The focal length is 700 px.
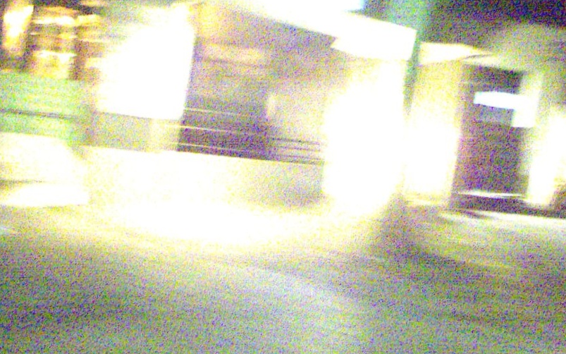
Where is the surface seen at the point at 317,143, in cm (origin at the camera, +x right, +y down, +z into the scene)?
(65, -62, 1296)

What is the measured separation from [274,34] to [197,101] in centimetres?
228

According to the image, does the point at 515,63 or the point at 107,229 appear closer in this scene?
the point at 107,229

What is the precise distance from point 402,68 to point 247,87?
6944mm

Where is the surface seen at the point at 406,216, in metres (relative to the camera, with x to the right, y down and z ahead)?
(1.32, 0.40, 7.45)

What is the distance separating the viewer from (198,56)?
14820 mm

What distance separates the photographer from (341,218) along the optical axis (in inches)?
382

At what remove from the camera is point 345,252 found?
7.41 m

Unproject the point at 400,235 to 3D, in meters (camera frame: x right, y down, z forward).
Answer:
(1.24, 0.60, 7.43)

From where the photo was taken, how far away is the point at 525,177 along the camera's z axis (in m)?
16.0

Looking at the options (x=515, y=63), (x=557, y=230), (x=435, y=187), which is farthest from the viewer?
(x=515, y=63)

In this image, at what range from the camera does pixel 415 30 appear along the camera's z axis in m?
7.27

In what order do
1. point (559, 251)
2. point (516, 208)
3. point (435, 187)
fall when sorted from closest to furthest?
point (559, 251) < point (435, 187) < point (516, 208)

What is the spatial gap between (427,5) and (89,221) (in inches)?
171

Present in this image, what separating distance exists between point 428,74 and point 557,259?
3.67 meters

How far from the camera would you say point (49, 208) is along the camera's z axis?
8.28 metres

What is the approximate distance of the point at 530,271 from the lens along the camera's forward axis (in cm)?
844

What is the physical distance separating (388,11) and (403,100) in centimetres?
171

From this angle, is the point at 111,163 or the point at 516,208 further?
the point at 516,208

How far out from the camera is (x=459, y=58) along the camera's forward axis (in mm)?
10659

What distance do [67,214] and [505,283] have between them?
4.97 meters

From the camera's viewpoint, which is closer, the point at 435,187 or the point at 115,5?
the point at 115,5

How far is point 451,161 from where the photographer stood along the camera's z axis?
10843 millimetres
